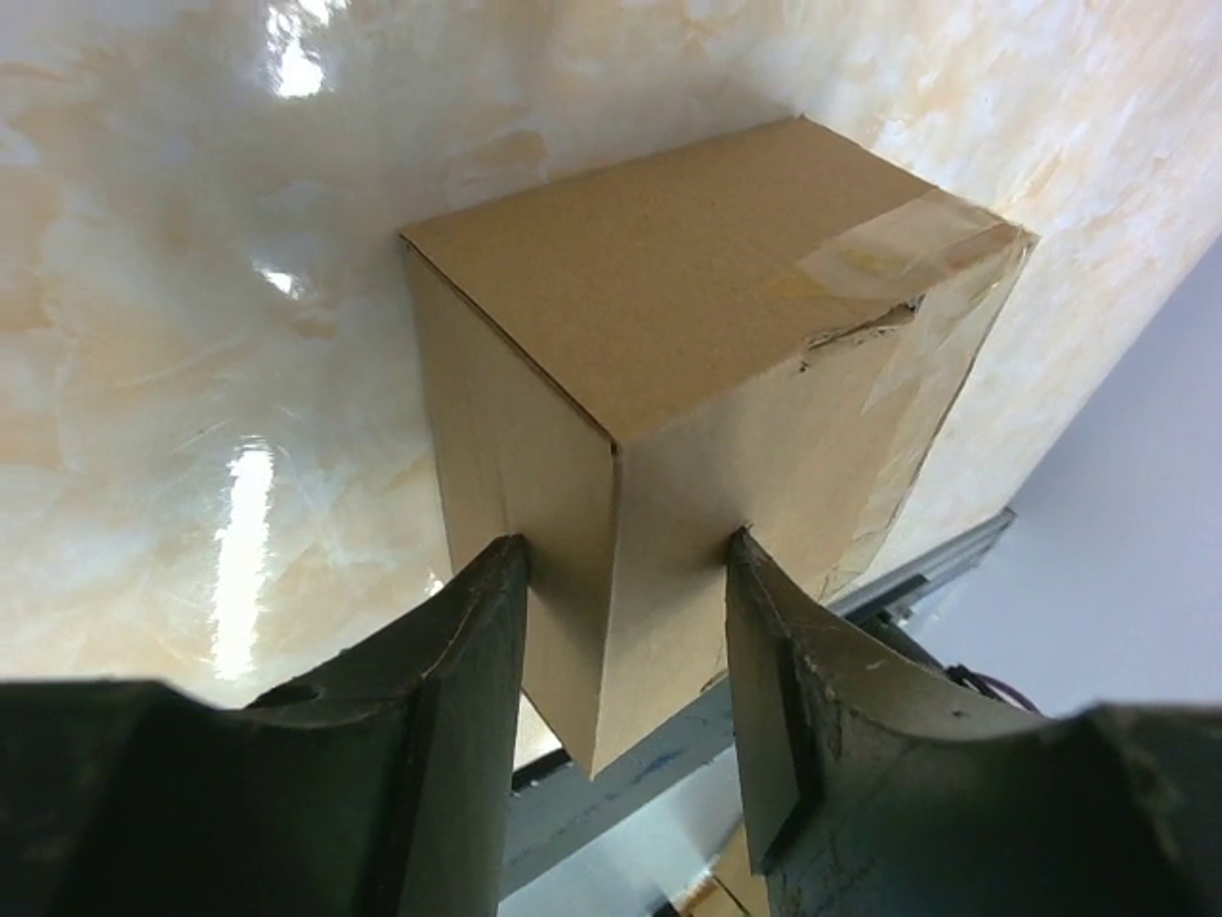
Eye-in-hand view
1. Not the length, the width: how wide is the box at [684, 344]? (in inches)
Something like 5.0 inches.
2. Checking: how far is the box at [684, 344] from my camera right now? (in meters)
That's 0.107 meters.
